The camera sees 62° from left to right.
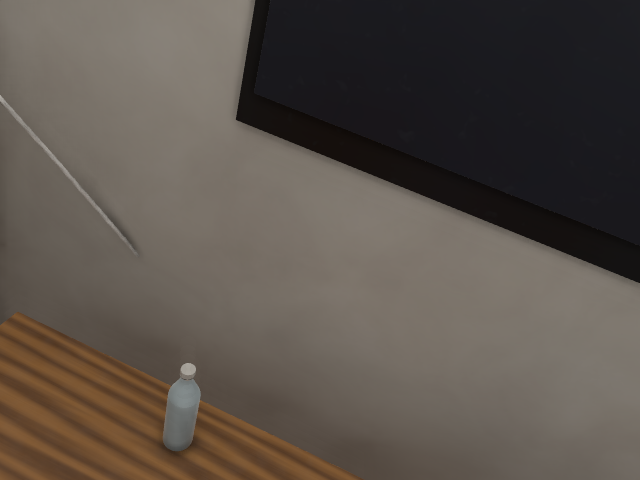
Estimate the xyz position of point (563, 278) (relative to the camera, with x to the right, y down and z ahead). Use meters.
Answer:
(0.557, 0.088, 1.217)

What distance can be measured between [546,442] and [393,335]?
530 millimetres

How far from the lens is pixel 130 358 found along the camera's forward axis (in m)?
1.973

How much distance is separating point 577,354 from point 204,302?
1065 millimetres

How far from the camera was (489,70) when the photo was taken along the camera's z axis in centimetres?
100.8

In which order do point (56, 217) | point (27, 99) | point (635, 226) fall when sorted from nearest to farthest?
point (635, 226) → point (27, 99) → point (56, 217)

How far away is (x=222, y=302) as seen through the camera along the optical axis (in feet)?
5.396

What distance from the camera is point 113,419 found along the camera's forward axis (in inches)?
50.18

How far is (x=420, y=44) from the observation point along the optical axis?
1025 mm

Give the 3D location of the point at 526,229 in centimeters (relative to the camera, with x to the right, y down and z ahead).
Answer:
(45.4, -2.3, 116.9)

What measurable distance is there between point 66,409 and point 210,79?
0.855m

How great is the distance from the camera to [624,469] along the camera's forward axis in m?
1.453

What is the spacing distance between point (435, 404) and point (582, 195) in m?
0.781

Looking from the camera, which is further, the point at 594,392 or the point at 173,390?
the point at 594,392

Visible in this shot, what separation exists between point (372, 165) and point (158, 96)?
0.568 metres

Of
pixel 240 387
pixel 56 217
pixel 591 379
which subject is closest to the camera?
pixel 591 379

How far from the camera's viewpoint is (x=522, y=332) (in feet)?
4.369

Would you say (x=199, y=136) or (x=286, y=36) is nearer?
(x=286, y=36)

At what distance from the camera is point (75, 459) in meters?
1.182

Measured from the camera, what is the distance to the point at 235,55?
1.202m

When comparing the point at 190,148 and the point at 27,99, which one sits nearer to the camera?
the point at 190,148

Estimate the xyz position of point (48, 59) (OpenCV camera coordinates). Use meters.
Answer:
(-0.706, -0.469, 1.383)

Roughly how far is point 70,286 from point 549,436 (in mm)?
1609
